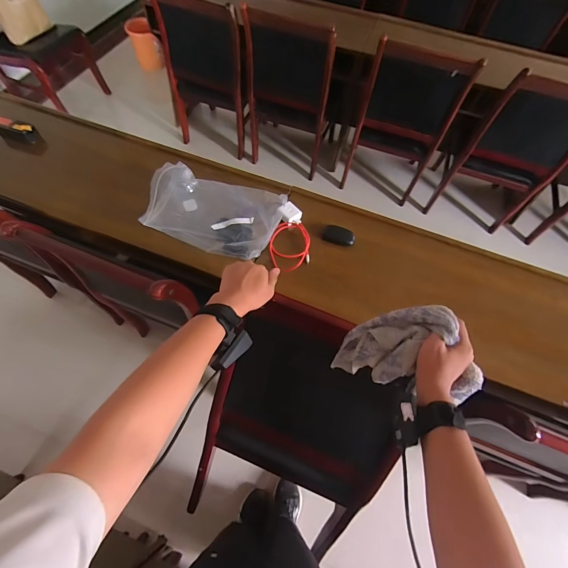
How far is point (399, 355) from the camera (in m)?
0.469
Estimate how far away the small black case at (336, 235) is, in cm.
91.4
